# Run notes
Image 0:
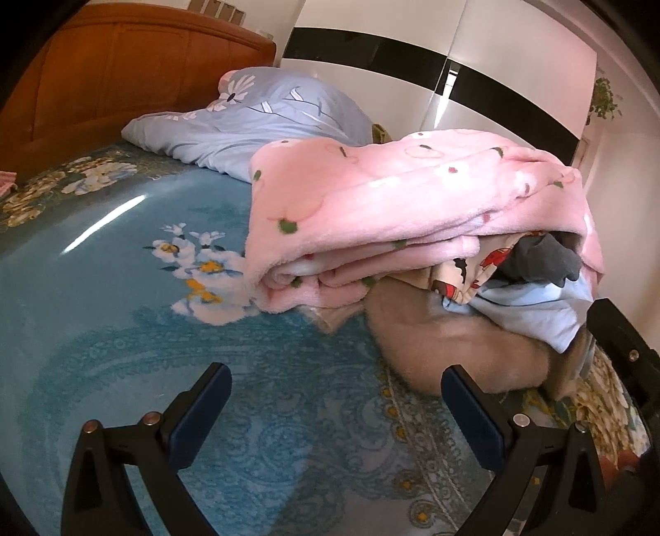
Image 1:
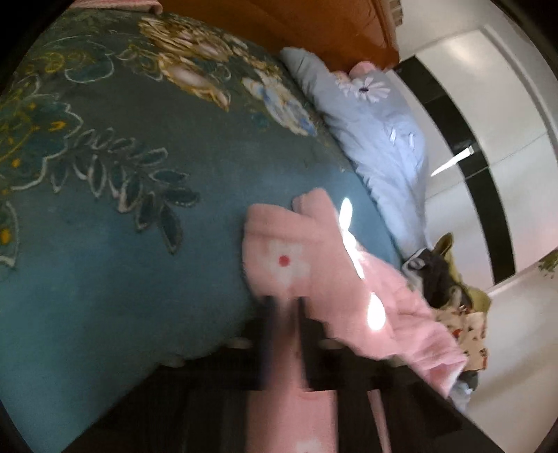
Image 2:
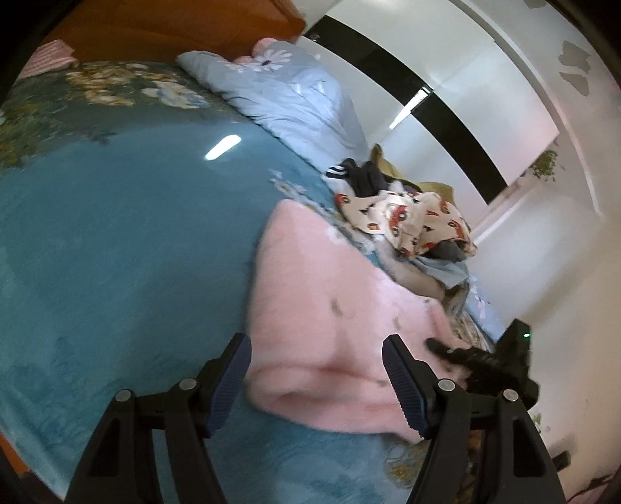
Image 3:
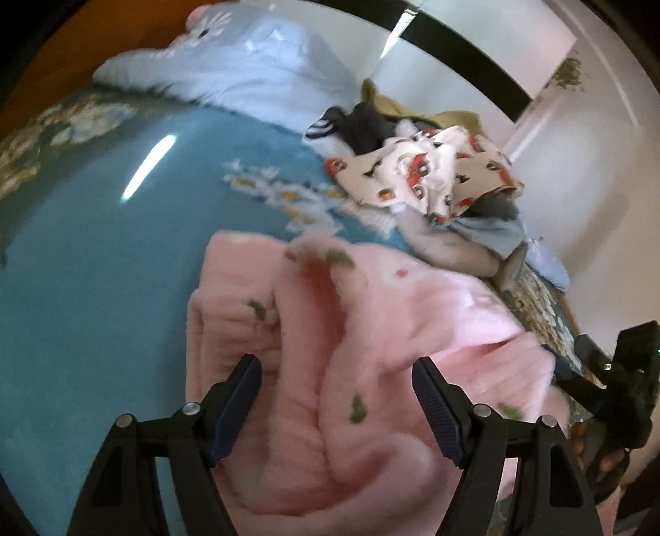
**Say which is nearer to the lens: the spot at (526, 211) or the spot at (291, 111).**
the spot at (291, 111)

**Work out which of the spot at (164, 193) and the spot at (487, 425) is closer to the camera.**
the spot at (487, 425)

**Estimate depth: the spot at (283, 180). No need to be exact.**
roughly 0.33 m

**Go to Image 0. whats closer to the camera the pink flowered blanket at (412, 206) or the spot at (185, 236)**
the pink flowered blanket at (412, 206)

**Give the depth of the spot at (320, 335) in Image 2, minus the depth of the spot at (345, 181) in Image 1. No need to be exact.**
-0.24 m

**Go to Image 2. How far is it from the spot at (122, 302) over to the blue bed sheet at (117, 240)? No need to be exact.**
roughly 0.06 m

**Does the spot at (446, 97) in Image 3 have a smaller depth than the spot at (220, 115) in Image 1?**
nope

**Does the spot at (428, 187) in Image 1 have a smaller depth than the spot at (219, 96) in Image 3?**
nope

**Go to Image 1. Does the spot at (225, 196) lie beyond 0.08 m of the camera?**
yep

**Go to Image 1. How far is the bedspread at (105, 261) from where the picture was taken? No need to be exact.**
roughly 0.07 m

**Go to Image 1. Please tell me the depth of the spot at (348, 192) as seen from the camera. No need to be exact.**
roughly 0.38 m

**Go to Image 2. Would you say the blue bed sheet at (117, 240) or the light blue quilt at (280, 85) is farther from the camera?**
the light blue quilt

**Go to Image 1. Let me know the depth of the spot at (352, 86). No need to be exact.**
roughly 0.71 m

